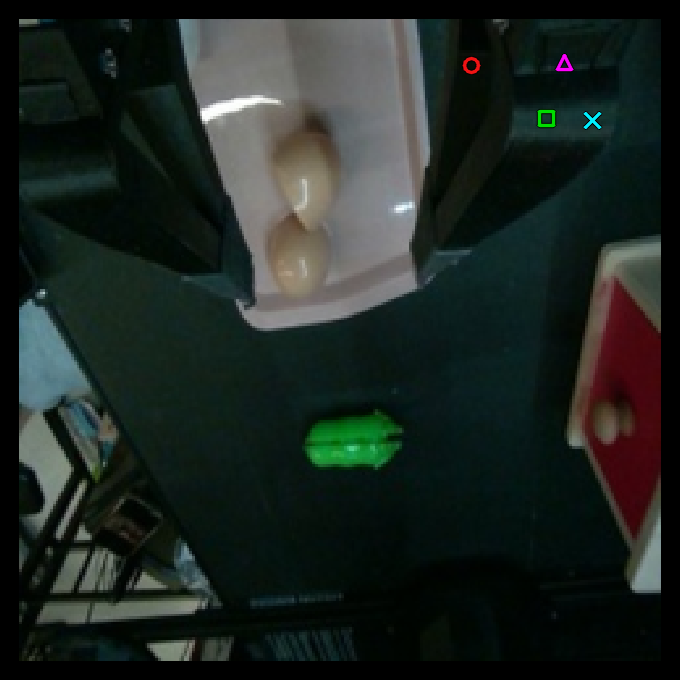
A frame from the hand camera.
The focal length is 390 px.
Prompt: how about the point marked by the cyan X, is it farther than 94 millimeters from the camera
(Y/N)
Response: N.

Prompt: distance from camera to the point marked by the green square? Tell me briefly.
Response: Somewhere near 69 millimeters.

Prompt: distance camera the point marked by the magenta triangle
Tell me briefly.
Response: 69 millimeters or so.

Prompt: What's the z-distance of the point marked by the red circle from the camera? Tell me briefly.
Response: It's about 100 millimeters away.

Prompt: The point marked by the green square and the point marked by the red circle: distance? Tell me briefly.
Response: Roughly 38 millimeters.

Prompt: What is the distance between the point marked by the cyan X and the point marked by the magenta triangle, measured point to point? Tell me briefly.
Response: roughly 9 millimeters

